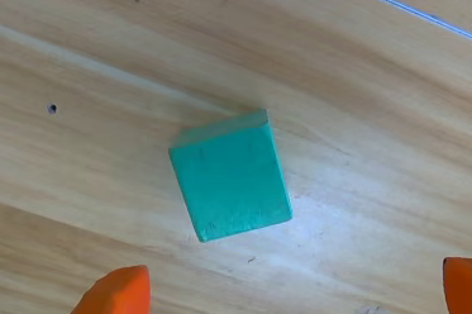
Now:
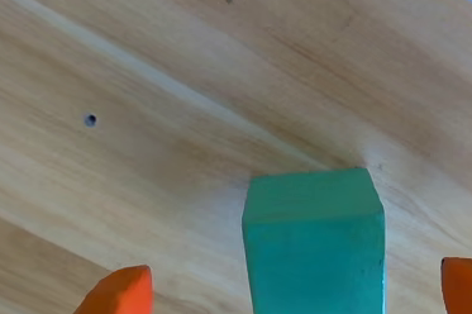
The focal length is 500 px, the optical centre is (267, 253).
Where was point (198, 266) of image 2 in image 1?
[155, 214]
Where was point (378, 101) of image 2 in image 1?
[262, 55]
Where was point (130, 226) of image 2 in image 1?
[96, 189]
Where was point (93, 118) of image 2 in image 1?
[54, 107]
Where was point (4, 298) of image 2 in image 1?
[6, 270]
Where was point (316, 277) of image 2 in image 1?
[231, 182]
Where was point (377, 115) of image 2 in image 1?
[264, 66]
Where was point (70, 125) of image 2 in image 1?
[38, 115]
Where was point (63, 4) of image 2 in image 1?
[19, 24]
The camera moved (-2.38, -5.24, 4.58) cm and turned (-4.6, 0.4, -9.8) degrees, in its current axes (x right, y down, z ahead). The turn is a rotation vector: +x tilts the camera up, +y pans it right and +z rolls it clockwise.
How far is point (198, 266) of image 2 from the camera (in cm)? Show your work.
Same point in image 1: (155, 214)
Lens distortion: small
Without the rotation = (155, 214) rotated by (4.6, -0.4, 9.8) degrees = (162, 154)
Disparity in y = 154 - 266 = -112 px
Pixels from centre = 154 - 253 = -99 px
Depth = (focal length · move down - pixels from centre · move ahead) / disparity = (500 · (-5.24) - (-99) · 4.58) / (-112) = (-2620 - (-453.42)) / (-112) = -2166.58 / (-112) = 19.3 cm
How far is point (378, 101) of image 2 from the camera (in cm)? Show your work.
Same point in image 1: (262, 55)
Lens distortion: small
Without the rotation = (262, 55) rotated by (4.6, -0.4, 9.8) degrees = (297, 9)
Disparity in y = 9 - 101 = -92 px
Pixels from centre = 9 - 253 = -244 px
Depth = (focal length · move down - pixels from centre · move ahead) / disparity = (500 · (-5.24) - (-244) · 4.58) / (-92) = (-2620 - (-1117.52)) / (-92) = -1502.48 / (-92) = 16.3 cm
